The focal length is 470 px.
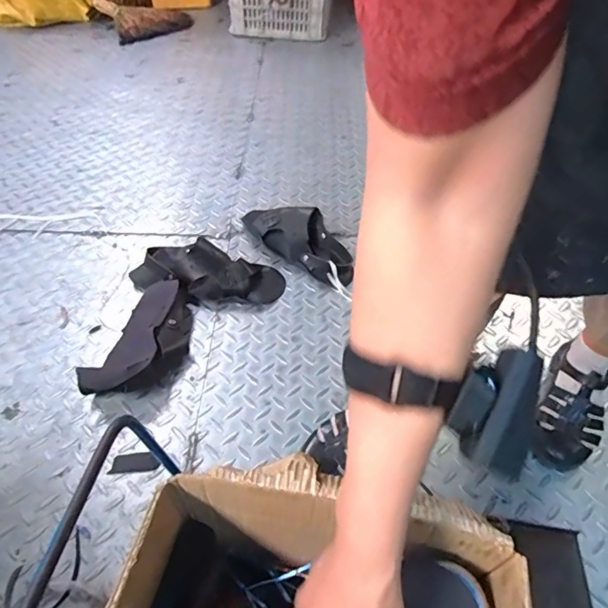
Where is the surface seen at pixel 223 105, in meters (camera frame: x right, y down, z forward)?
(-0.227, -0.560, 1.327)

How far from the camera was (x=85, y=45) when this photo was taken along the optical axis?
5.187 feet

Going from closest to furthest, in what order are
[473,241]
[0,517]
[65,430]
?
1. [473,241]
2. [0,517]
3. [65,430]

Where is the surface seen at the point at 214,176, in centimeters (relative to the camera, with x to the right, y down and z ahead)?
(-21.3, -30.2, 111.4)

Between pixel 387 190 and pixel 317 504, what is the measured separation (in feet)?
0.92

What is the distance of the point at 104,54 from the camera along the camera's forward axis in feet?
5.06

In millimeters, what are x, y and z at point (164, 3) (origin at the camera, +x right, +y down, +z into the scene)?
(-526, -1130, 1770)

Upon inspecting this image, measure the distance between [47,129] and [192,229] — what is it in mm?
591

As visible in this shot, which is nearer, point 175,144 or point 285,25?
point 175,144

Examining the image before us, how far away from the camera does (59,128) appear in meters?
1.24

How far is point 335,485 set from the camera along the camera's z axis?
39.2cm

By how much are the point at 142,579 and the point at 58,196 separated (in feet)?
3.07

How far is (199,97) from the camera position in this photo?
1350mm

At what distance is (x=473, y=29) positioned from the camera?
158mm

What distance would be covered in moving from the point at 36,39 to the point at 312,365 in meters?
1.56

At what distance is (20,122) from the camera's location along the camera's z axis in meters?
1.25

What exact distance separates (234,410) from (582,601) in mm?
515

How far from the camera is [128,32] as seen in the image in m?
1.57

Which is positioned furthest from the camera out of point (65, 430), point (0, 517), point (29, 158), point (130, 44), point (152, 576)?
point (130, 44)

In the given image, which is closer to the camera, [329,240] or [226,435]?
[226,435]

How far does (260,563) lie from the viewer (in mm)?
527

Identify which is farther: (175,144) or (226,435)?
(175,144)

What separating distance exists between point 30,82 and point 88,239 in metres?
0.77
